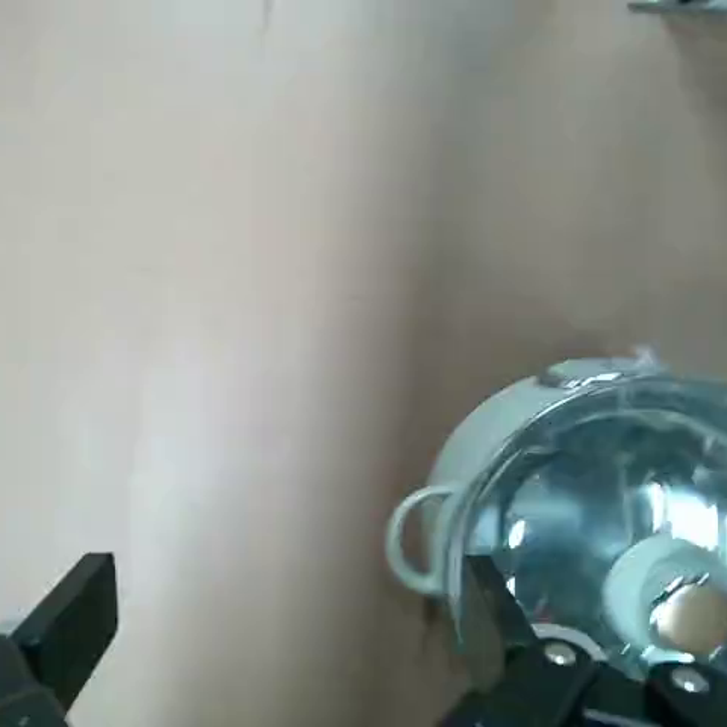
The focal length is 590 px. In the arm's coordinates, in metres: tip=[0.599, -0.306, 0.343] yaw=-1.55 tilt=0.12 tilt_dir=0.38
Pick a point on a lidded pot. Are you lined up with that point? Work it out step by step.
Lidded pot: at (623, 515)
Spot straight below the gripper: (337, 425)
Offset right in the picture ≈ 0.197 m
Offset up in the picture ≈ -0.051 m
Picture right, in the arm's axes = (cos(yaw), sin(yaw)) = (cos(-1.55), sin(-1.55)) = (0.021, -1.000)
Picture up, in the arm's axes = (-sin(yaw), cos(yaw)) = (1.000, 0.021)
Move = offset right · picture right + offset up · picture up = 0.197 · (0.021, -1.000) + (-0.051) · (1.000, 0.021) = (-0.047, -0.198) m
Goal = tip + move = (0.599, -0.306) + (-0.047, -0.198) = (0.552, -0.504) m
Distance to move = √((-0.047)² + (-0.198)²) = 0.204 m
Lined up (within 0.02 m)? 0.204 ≥ 0.02, so no
